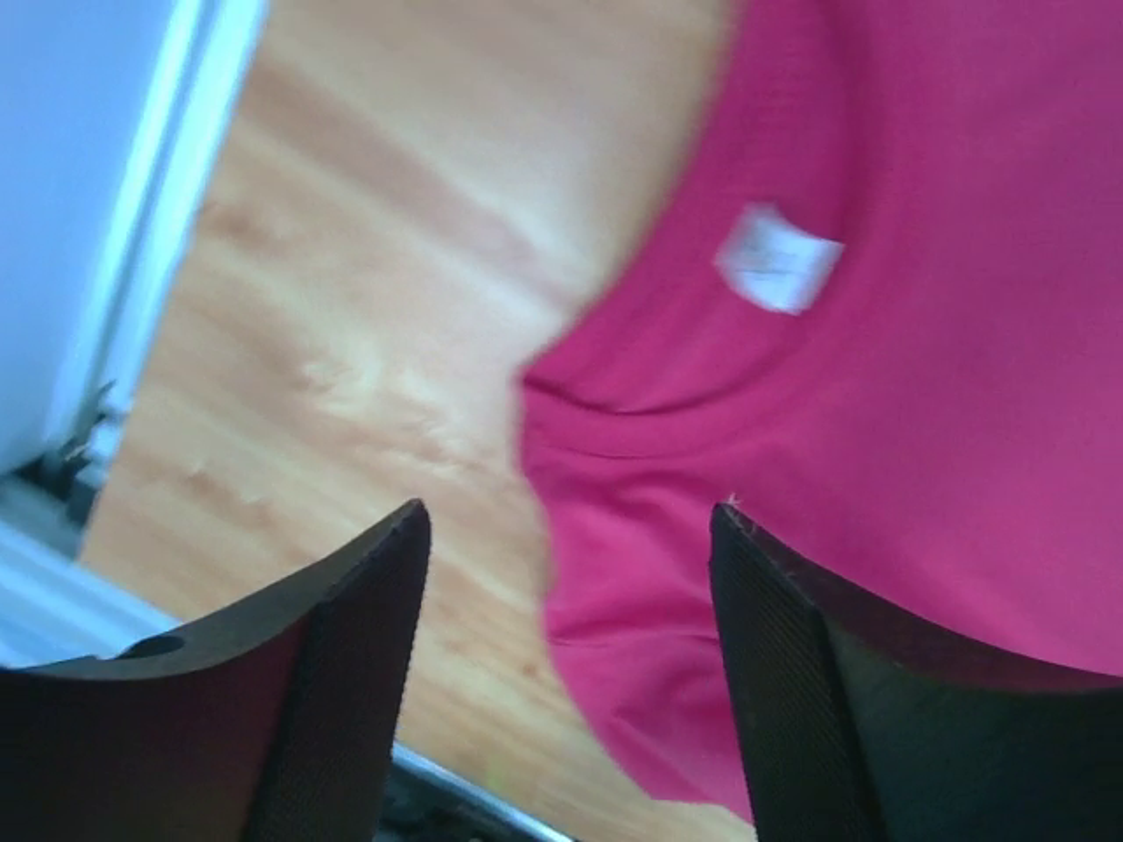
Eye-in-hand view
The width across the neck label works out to 0.04 m.
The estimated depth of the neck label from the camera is 0.23 m.
